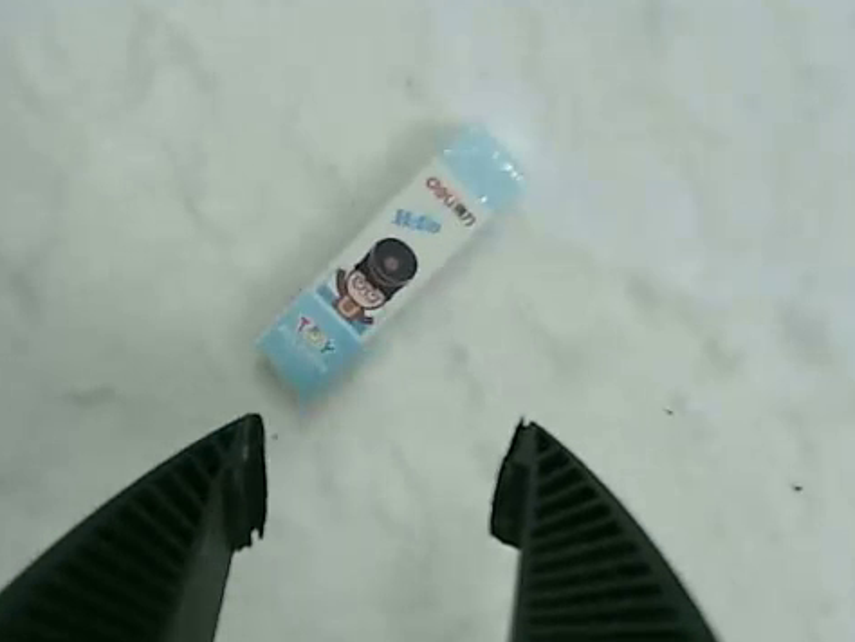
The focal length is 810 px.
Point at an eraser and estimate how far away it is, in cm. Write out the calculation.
Position in the image: (421, 228)
Edges: (280, 376), (501, 148)
Apparent size = sqrt((501 - 280)**2 + (376 - 148)**2) = 318 px
True size ~ 6.9 cm
Depth = focal length * true size / apparent size = 810 * 6.9 / 318 = 17.6 cm
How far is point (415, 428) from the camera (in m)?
0.187
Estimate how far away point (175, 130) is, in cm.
18.6
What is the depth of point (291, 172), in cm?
18.4
